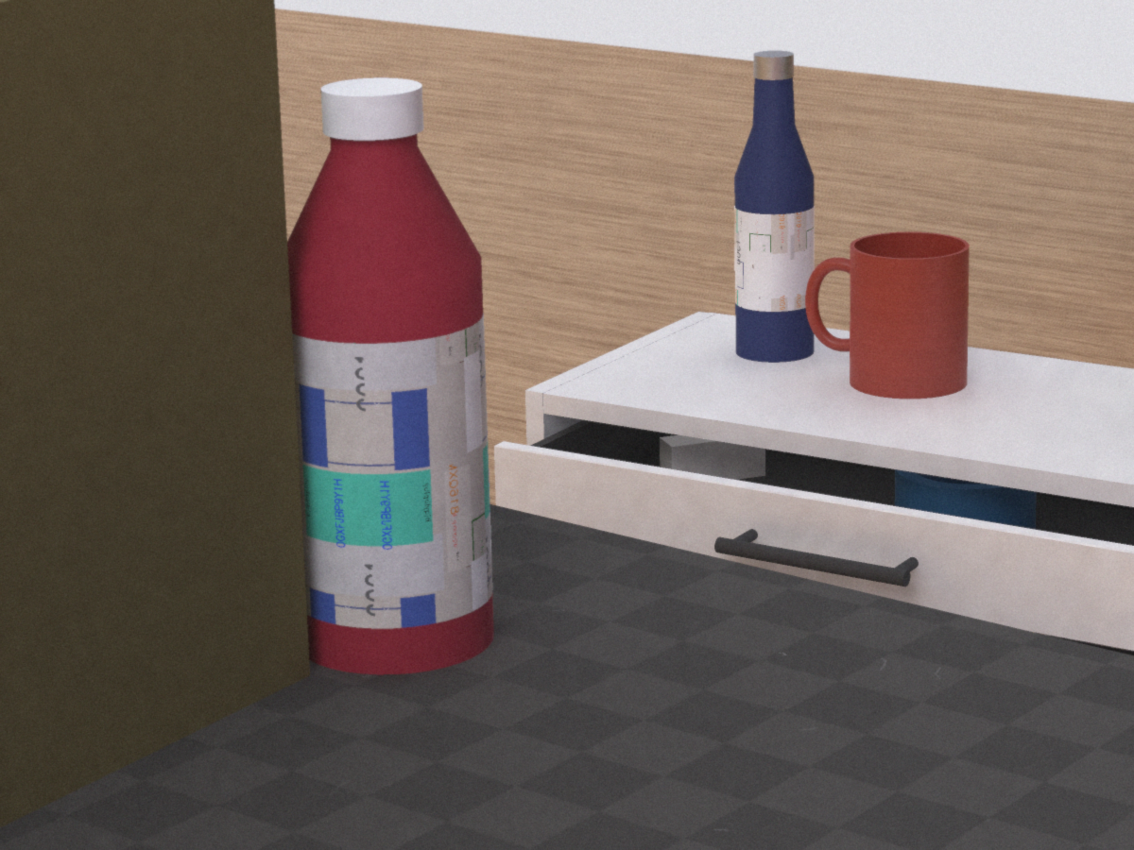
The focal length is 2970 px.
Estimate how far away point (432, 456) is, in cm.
88.6
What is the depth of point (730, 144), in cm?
526.0
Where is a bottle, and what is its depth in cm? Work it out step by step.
Position in the image: (389, 398)
Edge pixels: (375, 79), (406, 673)
Apparent size = √((406 - 375)² + (673 - 79)²) = 595 px
True size ≈ 17.9 cm
Depth = focal length × true size / apparent size = 2970 × 17.9 / 595 = 89.3 cm
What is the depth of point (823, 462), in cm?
228.5
